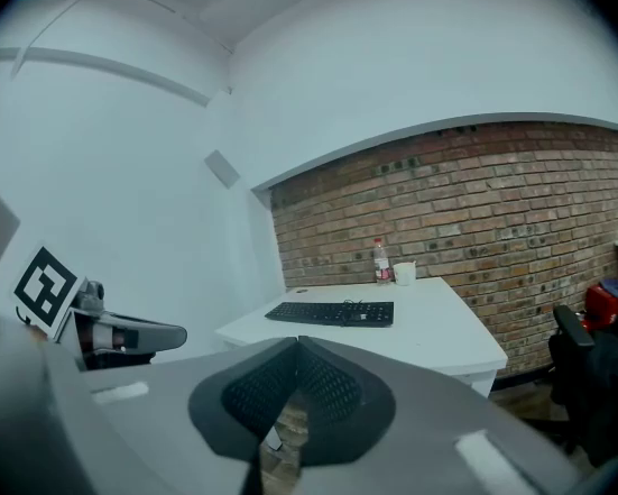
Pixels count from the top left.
Q1. How far away from the viewer does pixel <252, 177> sit?
1: 141.9cm 2: 63.5cm 3: 95.0cm
A1. 3: 95.0cm

Q2. how far pixel <405, 135> from pixel <208, 340>
1: 39.8cm 2: 135.8cm 3: 73.5cm
A2. 2: 135.8cm

Q3. Answer this for the image: pixel <208, 340> closer to the camera than pixel <239, 214>?
1: No 2: Yes
A3. 2: Yes

Q4. Camera distance of pixel <221, 232>?
1: 57.6cm 2: 89.0cm
A4. 2: 89.0cm

Q5. What's the range from the camera to pixel <405, 135>?
1: 45.1cm 2: 64.8cm
A5. 2: 64.8cm

